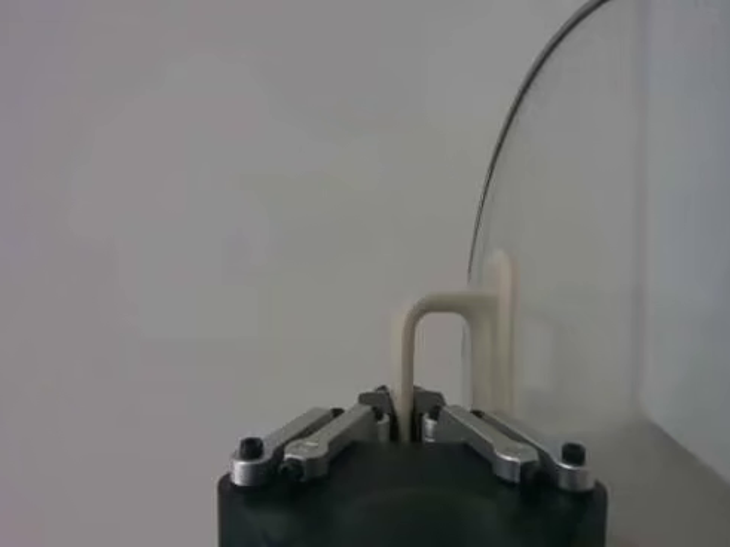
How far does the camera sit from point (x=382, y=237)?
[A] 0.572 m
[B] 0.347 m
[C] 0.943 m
A
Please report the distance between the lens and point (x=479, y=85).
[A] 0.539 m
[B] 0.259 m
A
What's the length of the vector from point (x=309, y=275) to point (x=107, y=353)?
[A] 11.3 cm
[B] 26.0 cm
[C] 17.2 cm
B
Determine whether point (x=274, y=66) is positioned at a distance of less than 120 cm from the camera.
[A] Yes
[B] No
A
